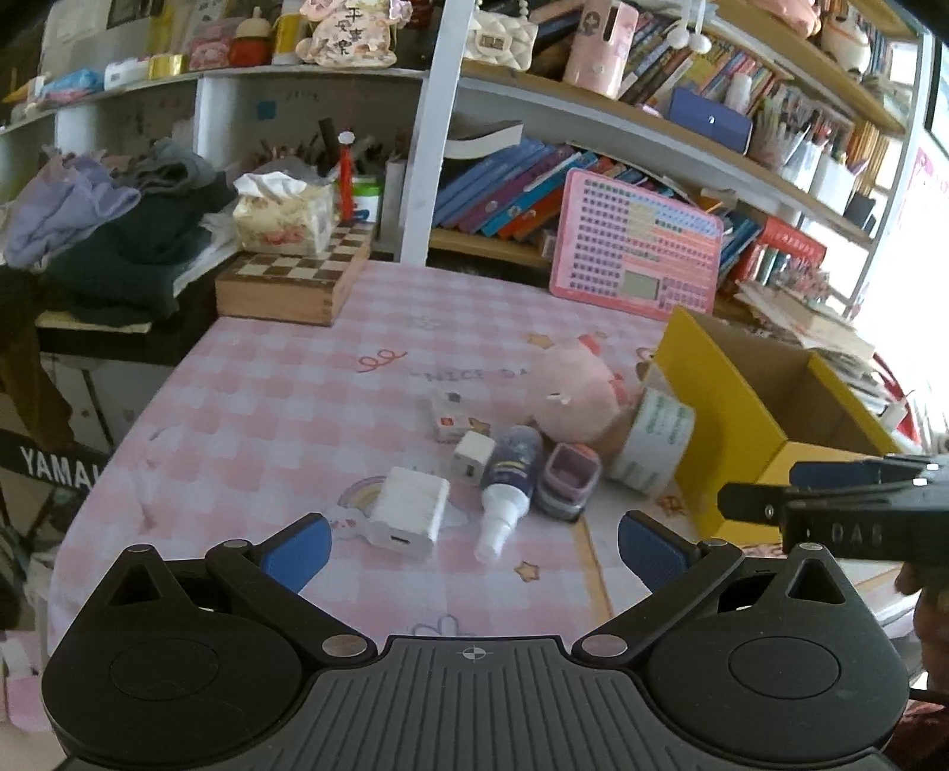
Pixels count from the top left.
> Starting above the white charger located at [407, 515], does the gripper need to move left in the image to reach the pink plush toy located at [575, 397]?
no
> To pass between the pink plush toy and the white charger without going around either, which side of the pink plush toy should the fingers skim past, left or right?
left
